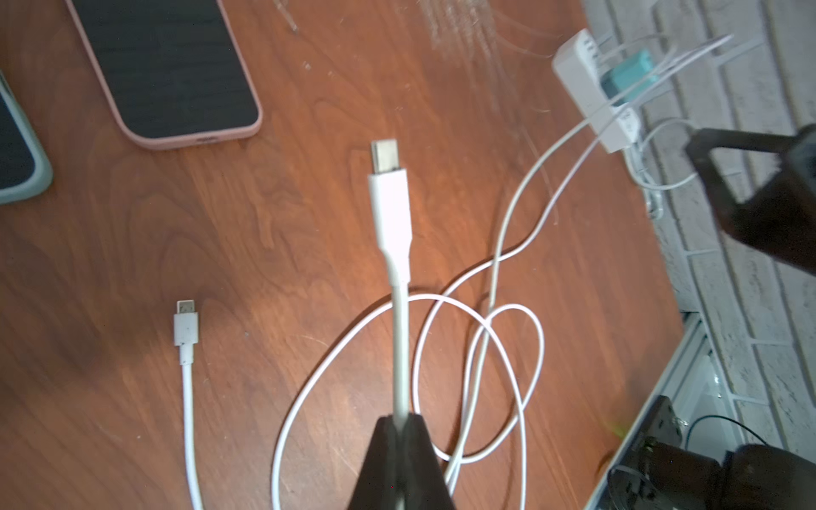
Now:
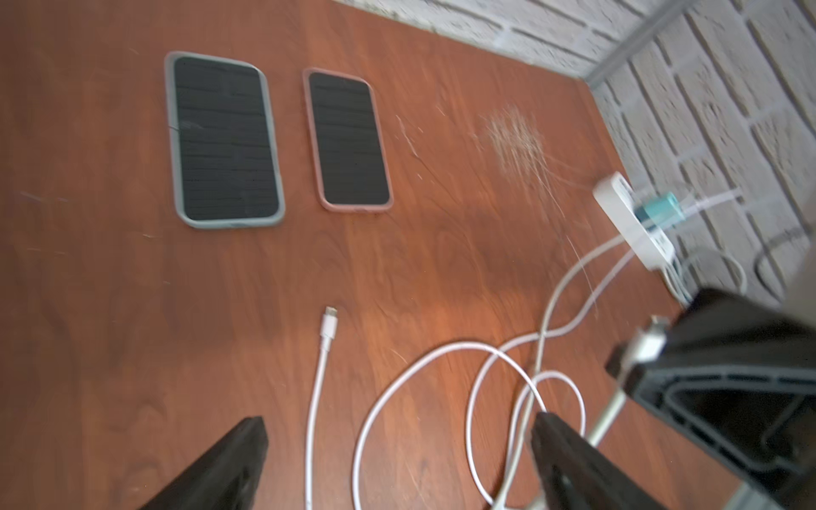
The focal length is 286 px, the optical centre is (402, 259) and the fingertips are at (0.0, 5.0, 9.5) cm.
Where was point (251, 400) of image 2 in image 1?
[85, 475]
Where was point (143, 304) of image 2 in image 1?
out of view
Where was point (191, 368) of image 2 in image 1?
out of view
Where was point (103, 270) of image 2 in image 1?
out of view
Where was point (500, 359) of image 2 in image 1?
[448, 305]
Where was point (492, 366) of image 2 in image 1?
[438, 315]
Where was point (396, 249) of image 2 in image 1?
[285, 192]
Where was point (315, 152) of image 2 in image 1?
[86, 44]
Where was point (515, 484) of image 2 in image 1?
[473, 430]
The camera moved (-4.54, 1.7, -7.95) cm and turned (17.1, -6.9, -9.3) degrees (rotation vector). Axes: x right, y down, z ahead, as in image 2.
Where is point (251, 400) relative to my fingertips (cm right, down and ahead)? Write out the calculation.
Match in image 1: (85, 475)
Lens distortion: small
Without the rotation = (85, 475) rotated by (-17.1, 6.9, 9.3) degrees = (41, 534)
Parallax in x = 41 - 251 = -210 px
Pixels from centre = 41 - 402 = -361 px
Depth = (focal length × move right - pixels from centre × move ahead) / parallax = (286 × (-4.54) - (-361) × (-7.95)) / (-210) = (-1298.44 - 2869.95) / (-210) = -4168.39 / (-210) = 19.8 cm
Right of the camera ≈ -10.4 cm
Down from the camera ≈ 9.2 cm
Offset = (right, down, depth) - fingertips = (-10.4, 9.2, 19.8) - (0.0, 5.0, 9.5) = (-10.4, 4.2, 10.3) cm
Between the fingers? no
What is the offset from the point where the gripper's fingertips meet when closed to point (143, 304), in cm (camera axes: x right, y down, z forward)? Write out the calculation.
Match in image 1: out of view, so can't triangulate
Depth ≈ 19.3 cm
Right of the camera ≈ -17.6 cm
Down from the camera ≈ 2.8 cm
Offset = (right, down, depth) - fingertips = (-17.6, 2.8, 19.3) - (0.0, 5.0, 9.5) = (-17.6, -2.2, 9.8) cm
Between the fingers? no
